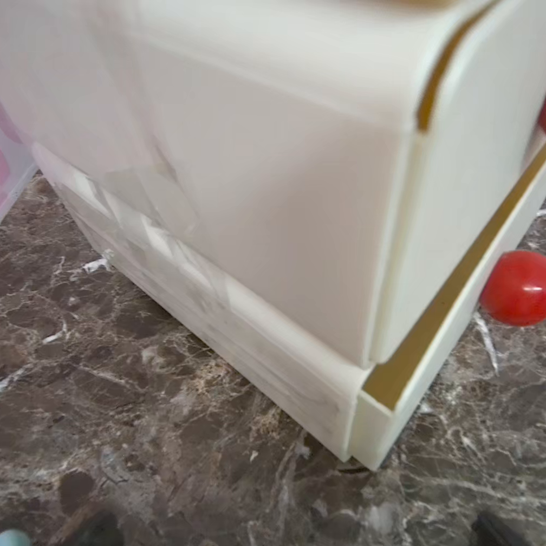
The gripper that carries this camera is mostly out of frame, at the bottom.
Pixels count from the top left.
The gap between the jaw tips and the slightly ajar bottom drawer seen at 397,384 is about five centimetres.
